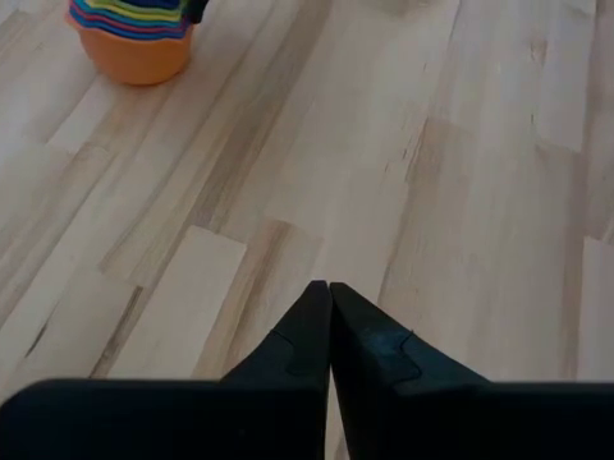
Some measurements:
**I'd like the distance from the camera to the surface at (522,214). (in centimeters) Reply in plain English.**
The surface at (522,214) appears at a camera distance of 31.9 centimeters.

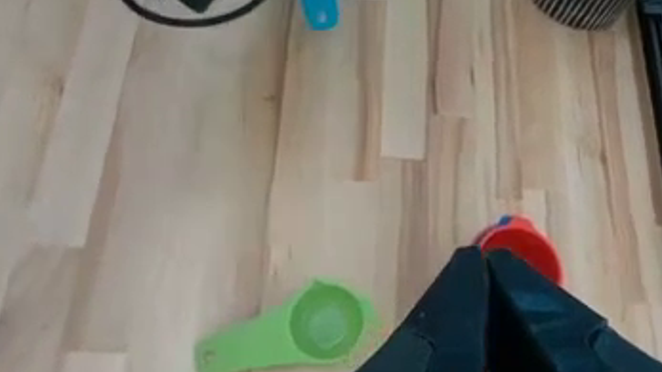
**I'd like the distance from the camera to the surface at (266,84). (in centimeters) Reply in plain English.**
The surface at (266,84) appears at a camera distance of 59.2 centimeters.

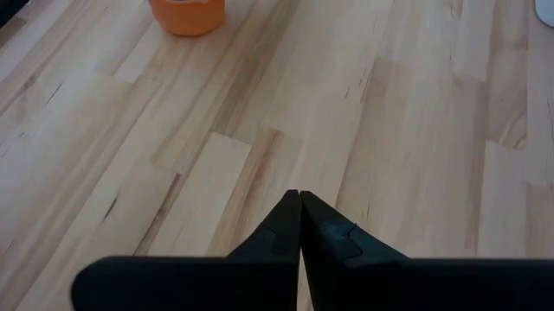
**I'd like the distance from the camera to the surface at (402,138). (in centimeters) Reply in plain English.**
The surface at (402,138) appears at a camera distance of 29.4 centimeters.

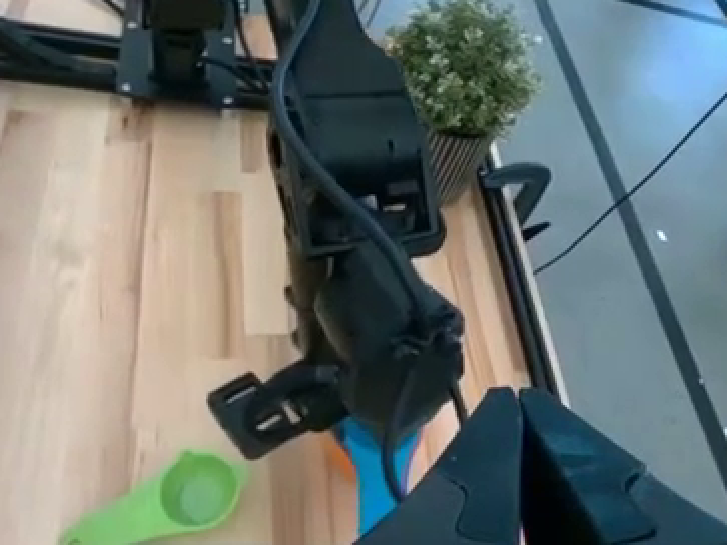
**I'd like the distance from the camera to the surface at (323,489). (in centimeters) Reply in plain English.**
The surface at (323,489) appears at a camera distance of 57.4 centimeters.

